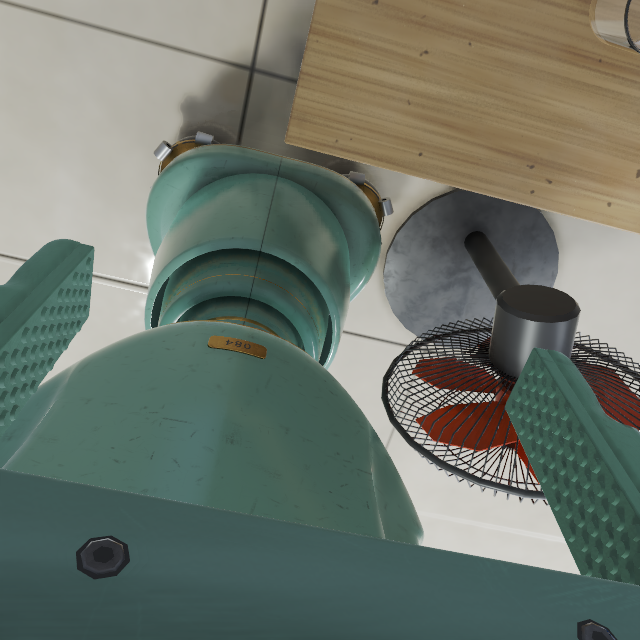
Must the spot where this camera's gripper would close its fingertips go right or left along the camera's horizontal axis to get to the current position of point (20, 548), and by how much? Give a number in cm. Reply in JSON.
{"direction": "left", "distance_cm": 2.6}

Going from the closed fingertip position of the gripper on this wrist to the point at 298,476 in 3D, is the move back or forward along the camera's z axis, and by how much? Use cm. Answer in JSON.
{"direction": "forward", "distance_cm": 32.3}

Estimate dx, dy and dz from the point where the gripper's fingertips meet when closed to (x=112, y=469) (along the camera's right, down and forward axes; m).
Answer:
(-0.147, 0.104, 0.275)

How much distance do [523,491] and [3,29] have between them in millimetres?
1314

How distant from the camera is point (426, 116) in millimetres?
634

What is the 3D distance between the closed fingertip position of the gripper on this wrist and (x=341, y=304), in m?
0.817

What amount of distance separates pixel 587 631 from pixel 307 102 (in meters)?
0.623

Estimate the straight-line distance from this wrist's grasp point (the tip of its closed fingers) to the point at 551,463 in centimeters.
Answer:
6.3

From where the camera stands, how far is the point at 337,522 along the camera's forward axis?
43.8cm

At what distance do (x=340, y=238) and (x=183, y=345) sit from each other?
0.552 meters

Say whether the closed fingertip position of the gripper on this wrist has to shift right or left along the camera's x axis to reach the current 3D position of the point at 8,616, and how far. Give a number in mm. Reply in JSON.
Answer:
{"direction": "left", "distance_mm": 24}

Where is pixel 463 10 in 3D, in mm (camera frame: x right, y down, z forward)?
(140, -303, 587)

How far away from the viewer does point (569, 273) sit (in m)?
1.483

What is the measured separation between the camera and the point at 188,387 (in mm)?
536

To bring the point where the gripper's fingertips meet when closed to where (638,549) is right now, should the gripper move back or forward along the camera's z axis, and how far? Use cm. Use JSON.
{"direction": "back", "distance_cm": 5.1}

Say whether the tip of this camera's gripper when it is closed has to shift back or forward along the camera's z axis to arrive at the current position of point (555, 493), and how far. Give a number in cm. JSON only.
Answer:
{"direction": "back", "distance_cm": 2.3}

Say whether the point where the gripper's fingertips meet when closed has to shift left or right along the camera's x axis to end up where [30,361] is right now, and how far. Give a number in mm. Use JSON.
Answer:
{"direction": "left", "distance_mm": 54}

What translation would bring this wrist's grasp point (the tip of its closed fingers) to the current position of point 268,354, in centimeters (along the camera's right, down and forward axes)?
(-5.2, 3.3, 46.6)

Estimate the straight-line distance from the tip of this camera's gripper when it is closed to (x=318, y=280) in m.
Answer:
0.758

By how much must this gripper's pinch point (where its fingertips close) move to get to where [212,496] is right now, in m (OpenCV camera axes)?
(-0.074, 0.121, 0.269)
